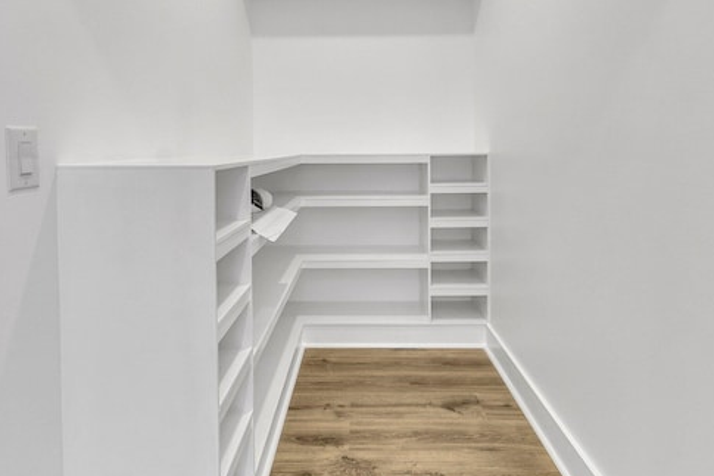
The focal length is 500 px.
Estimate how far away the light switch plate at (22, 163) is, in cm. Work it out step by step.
Edge pixels: (21, 126), (23, 190)
Real size ~ 12.2 cm
Apparent size = sqrt((23 - 21)**2 + (190 - 126)**2) = 64 px
Distance from the camera = focal length * real size / apparent size = 500 * 12.2 / 64 = 95.3 cm
